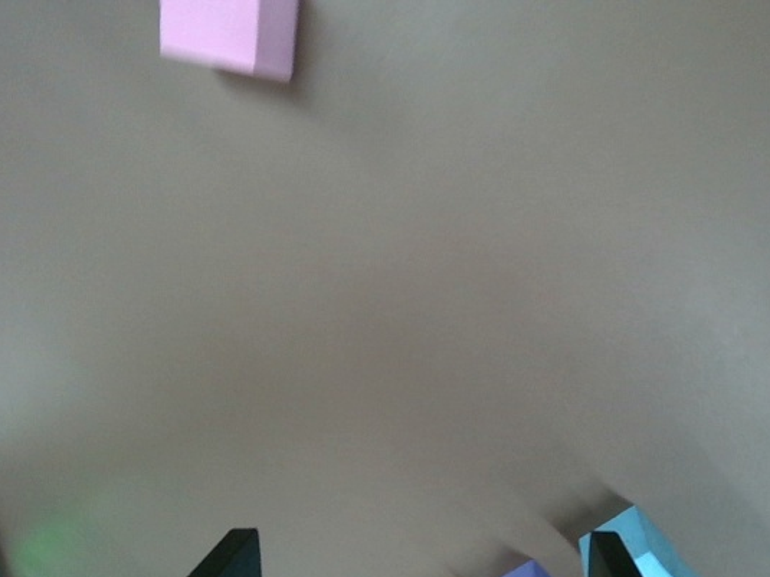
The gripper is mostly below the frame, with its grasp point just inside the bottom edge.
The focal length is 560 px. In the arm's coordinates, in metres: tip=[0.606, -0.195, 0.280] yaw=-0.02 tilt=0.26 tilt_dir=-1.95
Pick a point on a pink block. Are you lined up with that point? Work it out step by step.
Pink block: at (245, 36)
Spot straight below the gripper: (478, 310)
Offset right in the image ≈ -0.133 m
Offset up in the image ≈ 0.184 m
Image right, in the arm's axes = (cos(yaw), sin(yaw)) = (cos(-0.02), sin(-0.02)) = (1.000, -0.020)
Image up, in the arm's axes = (-sin(yaw), cos(yaw)) = (0.020, 1.000)
Move = offset right × image right + offset up × image up = -0.133 × (1.000, -0.020) + 0.184 × (0.020, 1.000) = (-0.129, 0.187) m
Goal = tip + move = (0.606, -0.195) + (-0.129, 0.187) = (0.477, -0.008) m
Length of the move = √((-0.129)² + 0.187²) = 0.227 m
Lined up (within 0.02 m)? 0.227 ≥ 0.02, so no
